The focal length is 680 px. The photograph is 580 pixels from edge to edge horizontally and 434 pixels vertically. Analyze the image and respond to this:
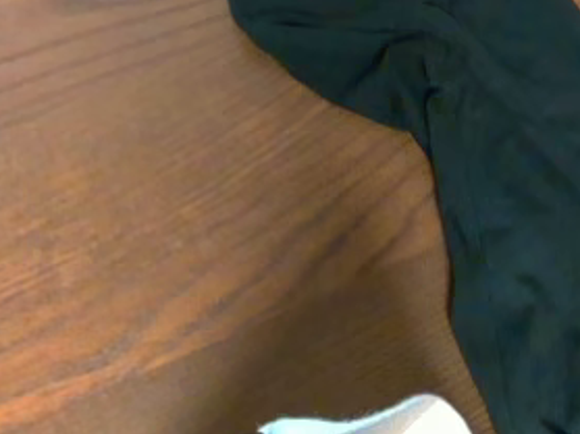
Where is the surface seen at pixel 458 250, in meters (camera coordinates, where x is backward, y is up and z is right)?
(-0.400, -0.020, 0.100)

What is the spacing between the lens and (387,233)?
1.356 feet

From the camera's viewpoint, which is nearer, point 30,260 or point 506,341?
point 506,341

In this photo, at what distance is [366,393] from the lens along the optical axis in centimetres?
38.7

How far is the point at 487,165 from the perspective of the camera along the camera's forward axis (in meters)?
0.407

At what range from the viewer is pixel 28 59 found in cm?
46.4

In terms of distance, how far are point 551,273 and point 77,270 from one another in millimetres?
284

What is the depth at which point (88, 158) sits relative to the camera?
0.440 m

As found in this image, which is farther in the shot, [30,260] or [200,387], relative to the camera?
[30,260]

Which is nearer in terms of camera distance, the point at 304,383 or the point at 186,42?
the point at 304,383

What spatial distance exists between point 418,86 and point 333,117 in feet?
0.186

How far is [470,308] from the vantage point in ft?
1.278

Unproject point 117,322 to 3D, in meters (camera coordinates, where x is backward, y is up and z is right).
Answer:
(-0.408, -0.065, -0.105)

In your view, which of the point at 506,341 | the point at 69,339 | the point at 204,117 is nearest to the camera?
the point at 506,341

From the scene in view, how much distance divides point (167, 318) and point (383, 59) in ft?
0.692

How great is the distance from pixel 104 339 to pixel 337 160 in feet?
0.594

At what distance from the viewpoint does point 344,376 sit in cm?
39.1

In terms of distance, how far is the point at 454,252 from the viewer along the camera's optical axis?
1.316ft

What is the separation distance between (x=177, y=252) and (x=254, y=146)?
8.4 cm

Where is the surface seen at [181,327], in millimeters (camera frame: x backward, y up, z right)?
(-405, -67, -65)

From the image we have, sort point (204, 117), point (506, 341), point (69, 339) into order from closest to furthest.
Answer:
point (506, 341), point (69, 339), point (204, 117)

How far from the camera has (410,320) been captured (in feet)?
1.304

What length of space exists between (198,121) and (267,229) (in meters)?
0.087
